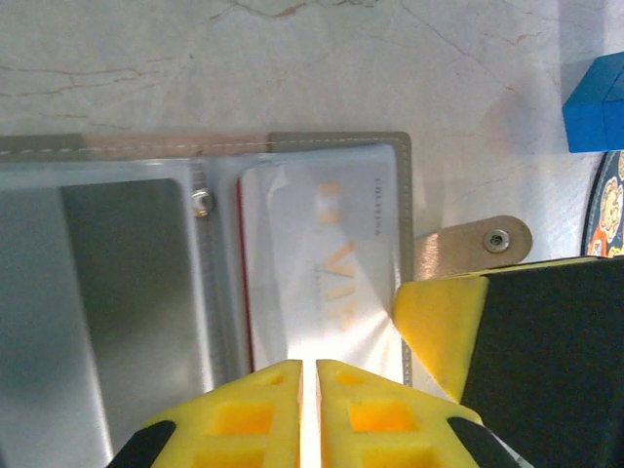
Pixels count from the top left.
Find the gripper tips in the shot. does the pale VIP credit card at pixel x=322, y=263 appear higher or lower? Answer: higher
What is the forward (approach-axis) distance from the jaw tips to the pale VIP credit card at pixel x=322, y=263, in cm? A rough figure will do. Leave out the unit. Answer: 3
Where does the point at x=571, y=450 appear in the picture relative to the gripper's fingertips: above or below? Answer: below
